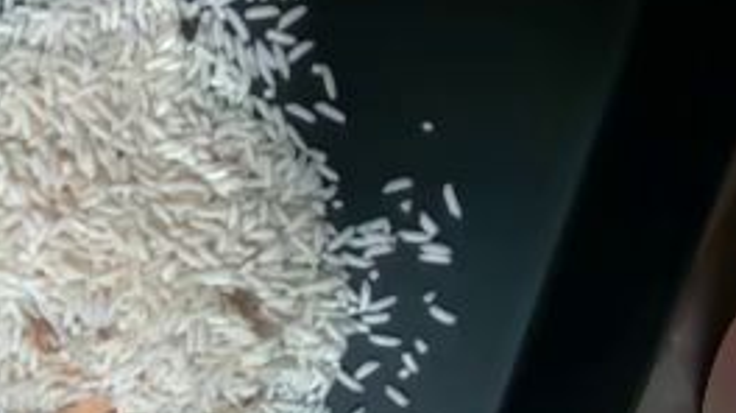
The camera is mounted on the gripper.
est. distance point (87, 207) to point (255, 361) (centimetres): 5
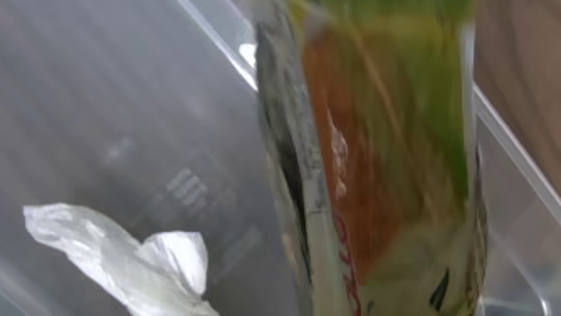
est. distance point (104, 173) to point (93, 57) (centimetres): 4
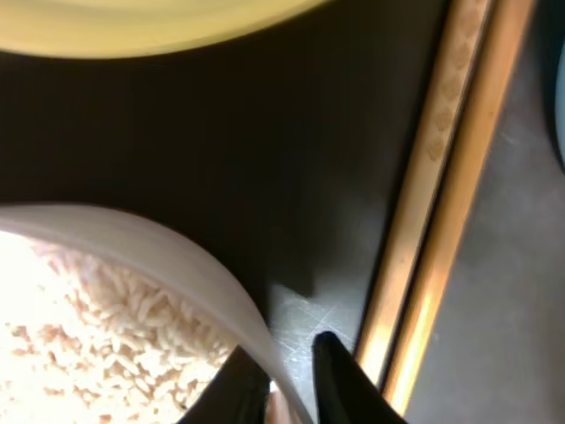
est. distance point (300, 260) to point (353, 24) (centimetres): 6
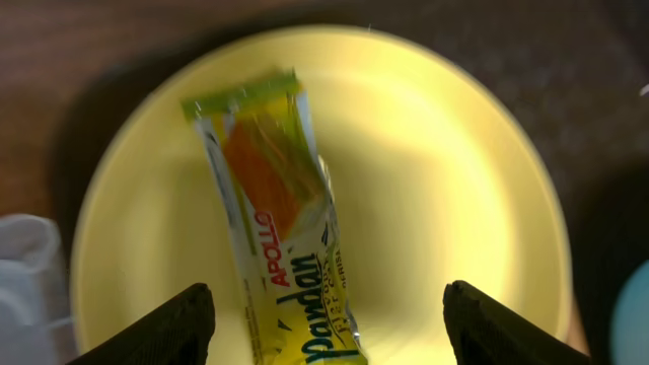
est. distance point (355, 229) to point (208, 335) (centimetres): 8
